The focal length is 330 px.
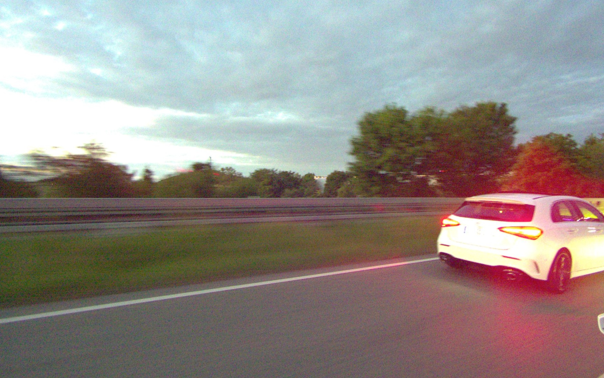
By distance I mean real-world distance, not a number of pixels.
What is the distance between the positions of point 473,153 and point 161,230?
32.6 meters

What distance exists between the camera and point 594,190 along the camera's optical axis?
5011 centimetres

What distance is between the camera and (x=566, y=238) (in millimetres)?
4954

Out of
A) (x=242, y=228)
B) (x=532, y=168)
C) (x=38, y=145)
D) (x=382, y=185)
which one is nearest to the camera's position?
(x=242, y=228)

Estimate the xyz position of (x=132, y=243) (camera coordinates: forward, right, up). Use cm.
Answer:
(606, -315, -98)

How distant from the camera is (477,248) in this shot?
4249 mm

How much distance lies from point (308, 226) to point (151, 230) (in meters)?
3.86

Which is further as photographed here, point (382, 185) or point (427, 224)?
point (382, 185)

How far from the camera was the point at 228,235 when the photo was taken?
24.5 feet

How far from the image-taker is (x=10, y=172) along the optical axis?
16020mm

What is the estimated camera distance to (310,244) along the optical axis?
7.03 m

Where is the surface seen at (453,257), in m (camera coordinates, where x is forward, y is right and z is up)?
(4.36, 2.00, -0.87)

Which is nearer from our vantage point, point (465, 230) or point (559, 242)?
point (465, 230)

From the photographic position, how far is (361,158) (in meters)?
29.4

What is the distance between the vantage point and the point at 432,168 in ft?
115

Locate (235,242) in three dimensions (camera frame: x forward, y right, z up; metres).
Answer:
(7.06, -1.42, -1.11)

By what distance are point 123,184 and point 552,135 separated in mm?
52998

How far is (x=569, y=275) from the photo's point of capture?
5108mm

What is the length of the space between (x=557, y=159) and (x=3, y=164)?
5786cm

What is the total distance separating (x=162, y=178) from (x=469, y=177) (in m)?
31.5

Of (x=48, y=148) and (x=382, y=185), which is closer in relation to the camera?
(x=48, y=148)

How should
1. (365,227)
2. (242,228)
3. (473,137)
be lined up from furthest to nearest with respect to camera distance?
(473,137) → (365,227) → (242,228)

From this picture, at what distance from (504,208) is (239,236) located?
16.4 feet
